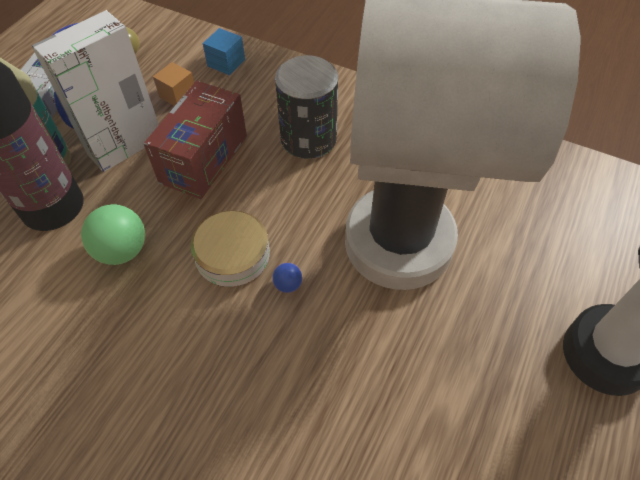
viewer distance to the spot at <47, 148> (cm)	60.3
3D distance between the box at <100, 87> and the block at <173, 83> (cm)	13.6
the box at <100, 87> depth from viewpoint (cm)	63.7
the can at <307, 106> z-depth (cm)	65.1
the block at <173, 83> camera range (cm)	75.7
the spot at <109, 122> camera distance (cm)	67.7
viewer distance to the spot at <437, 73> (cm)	26.8
